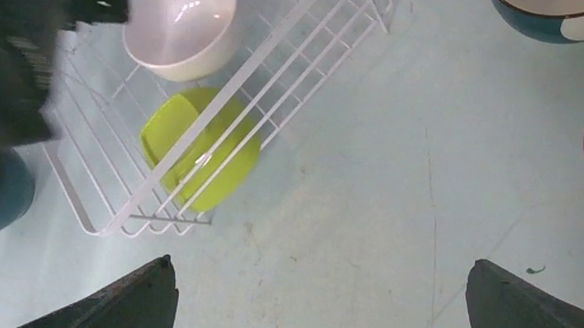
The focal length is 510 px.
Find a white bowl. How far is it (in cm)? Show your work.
Pixel: (179, 33)
Endpoints: (123, 30), (234, 18)
Apparent size = sqrt((234 - 123)^2 + (30 - 18)^2) = 112 px
True size: about 10.0 cm
Distance = focal length * true size / apparent size = 510 * 10.0 / 112 = 45.5 cm
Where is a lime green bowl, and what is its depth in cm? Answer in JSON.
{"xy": [179, 110], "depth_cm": 42.8}
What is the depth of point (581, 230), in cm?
33.5
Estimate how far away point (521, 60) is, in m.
0.378
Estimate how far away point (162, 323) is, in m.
0.136
